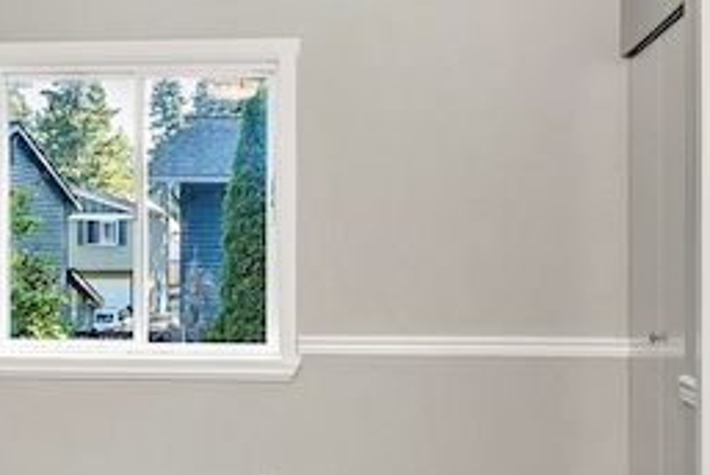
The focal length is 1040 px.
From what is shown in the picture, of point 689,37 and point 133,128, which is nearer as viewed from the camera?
point 689,37

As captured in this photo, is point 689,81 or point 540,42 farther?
point 540,42

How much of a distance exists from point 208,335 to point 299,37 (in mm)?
1207

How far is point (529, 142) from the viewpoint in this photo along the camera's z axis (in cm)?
394

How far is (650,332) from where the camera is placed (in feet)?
11.6

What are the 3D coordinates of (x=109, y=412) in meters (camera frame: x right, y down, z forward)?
(-0.96, 0.69, 3.99)

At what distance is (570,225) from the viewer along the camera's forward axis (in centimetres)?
392

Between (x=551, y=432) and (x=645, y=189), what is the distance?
974mm

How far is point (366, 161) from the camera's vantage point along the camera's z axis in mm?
3969

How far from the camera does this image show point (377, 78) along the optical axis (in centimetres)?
398

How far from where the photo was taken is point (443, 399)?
155 inches

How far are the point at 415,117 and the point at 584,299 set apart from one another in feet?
3.07

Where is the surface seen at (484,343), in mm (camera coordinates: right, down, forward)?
(489, 406, 3917)

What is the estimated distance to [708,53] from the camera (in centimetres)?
267

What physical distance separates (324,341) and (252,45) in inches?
45.6

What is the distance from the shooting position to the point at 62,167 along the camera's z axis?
13.7 feet

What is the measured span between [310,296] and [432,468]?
0.80 meters

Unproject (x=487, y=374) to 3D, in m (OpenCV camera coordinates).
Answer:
(0.50, 0.52, 3.93)

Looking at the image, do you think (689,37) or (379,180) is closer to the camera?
(689,37)

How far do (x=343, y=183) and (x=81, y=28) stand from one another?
1.19 metres

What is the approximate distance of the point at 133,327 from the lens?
411 centimetres
